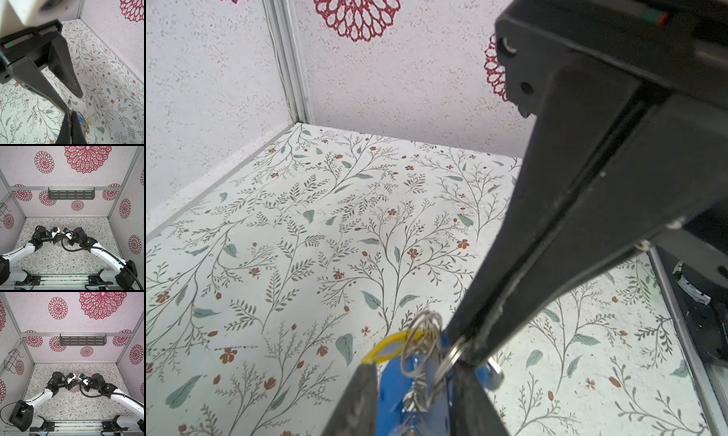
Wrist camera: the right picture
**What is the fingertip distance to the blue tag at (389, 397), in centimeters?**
I'd put it at 1.6 cm.

